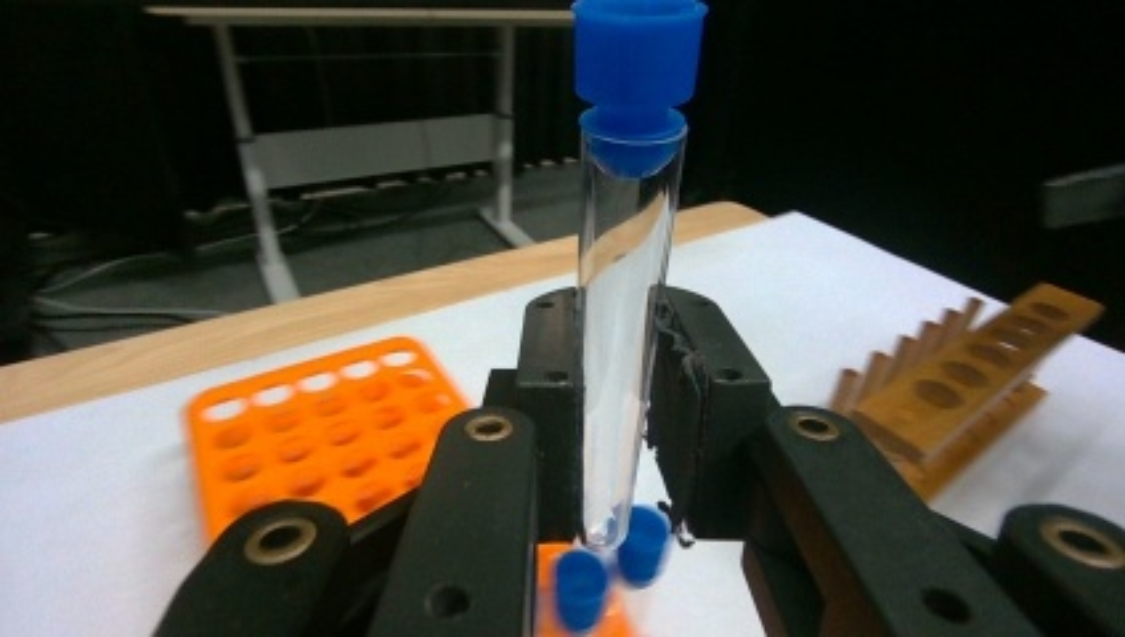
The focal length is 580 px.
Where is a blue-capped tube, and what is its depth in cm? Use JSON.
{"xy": [638, 35], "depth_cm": 5.7}
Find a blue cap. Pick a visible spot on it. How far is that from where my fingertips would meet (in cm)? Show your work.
Where the fingertips would meet: pixel (611, 357), depth ≈ 11.4 cm
Blue cap: pixel (643, 550), depth ≈ 15.6 cm
Ahead = object depth - fingertip depth = 15.6 - 11.4 = 4.2 cm
Right of the fingertips ≈ 1.2 cm
Down from the fingertips ≈ 5.5 cm
Straight-line distance = √(ahead² + right² + down²) = √(4.2² + 1.2² + 5.5²) = 7.0 cm
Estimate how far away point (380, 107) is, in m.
1.972
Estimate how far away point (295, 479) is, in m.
0.254
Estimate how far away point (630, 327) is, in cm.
8.1
